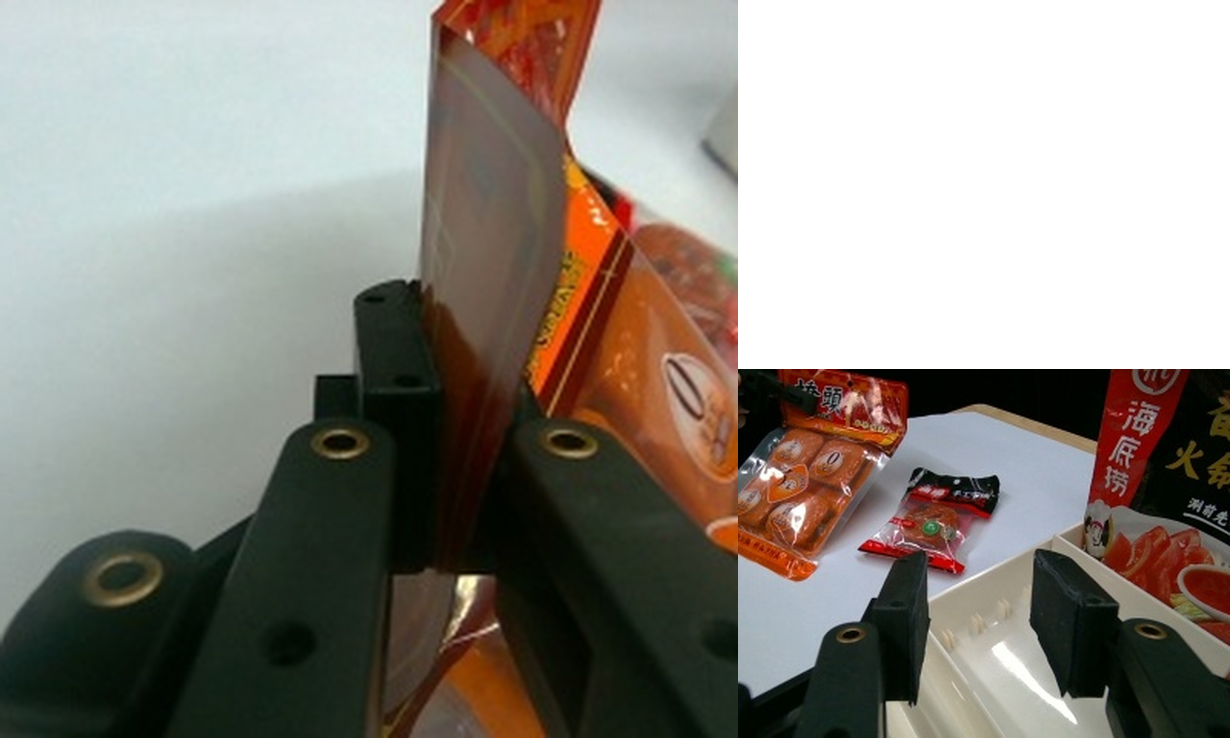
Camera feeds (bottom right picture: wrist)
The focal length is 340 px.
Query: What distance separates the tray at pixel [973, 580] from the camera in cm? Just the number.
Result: 23.1
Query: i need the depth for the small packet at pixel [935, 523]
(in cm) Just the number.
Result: 33.5
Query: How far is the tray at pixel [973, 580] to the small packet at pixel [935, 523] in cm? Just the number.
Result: 12.2
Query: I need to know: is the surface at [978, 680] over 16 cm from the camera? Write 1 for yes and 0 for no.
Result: 1
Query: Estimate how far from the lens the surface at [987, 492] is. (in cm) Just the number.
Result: 39.4
